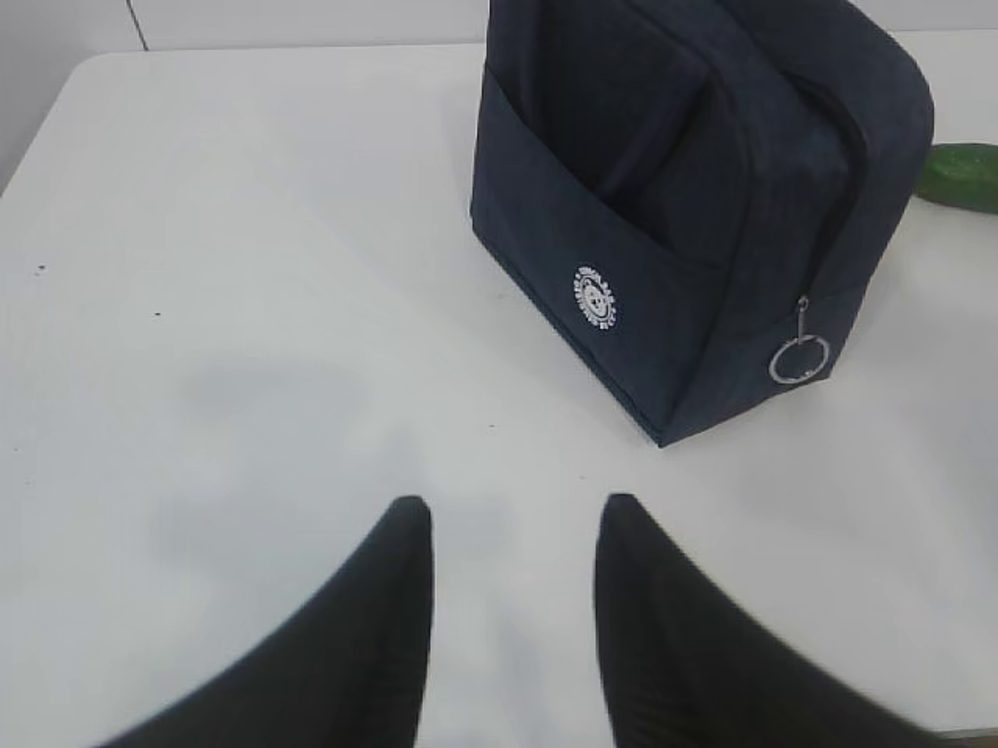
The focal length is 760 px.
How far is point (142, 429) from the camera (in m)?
0.408
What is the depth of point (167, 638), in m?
0.337
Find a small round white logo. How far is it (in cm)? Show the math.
Position in the image: (594, 296)
Opposite edges: (580, 269), (609, 326)
Size in pixels = sqrt((609 - 580)^2 + (326 - 269)^2) = 64 px
Physical size ≈ 3.2 cm
Depth = focal length * physical size / size in pixels = 760 * 3.2 / 64 = 38.0 cm
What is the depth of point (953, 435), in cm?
40.9
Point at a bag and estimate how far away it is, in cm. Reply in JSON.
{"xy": [697, 167], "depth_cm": 30.1}
